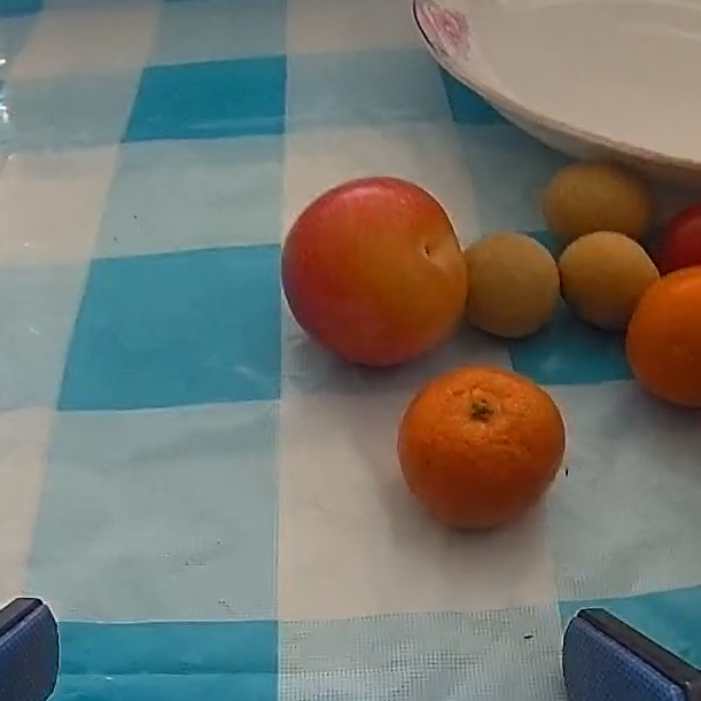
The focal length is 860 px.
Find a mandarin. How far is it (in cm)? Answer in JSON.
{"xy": [480, 444], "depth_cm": 16.4}
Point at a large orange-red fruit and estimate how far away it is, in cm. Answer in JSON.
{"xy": [372, 263], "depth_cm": 18.4}
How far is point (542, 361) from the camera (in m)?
0.206
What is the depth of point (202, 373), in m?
0.211
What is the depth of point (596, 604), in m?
0.165
